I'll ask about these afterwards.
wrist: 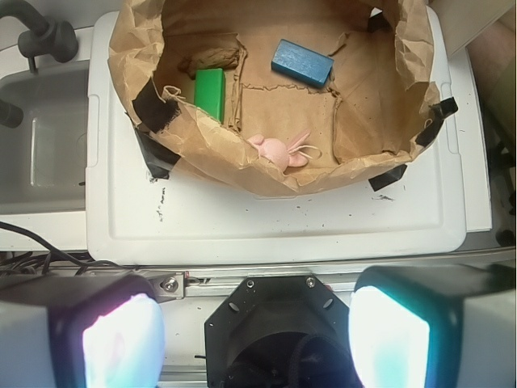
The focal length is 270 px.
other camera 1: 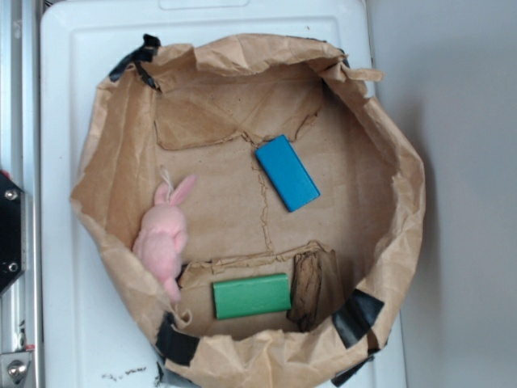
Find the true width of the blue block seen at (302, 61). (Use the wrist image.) 3.5 centimeters
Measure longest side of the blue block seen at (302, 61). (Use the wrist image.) 6.3 centimeters
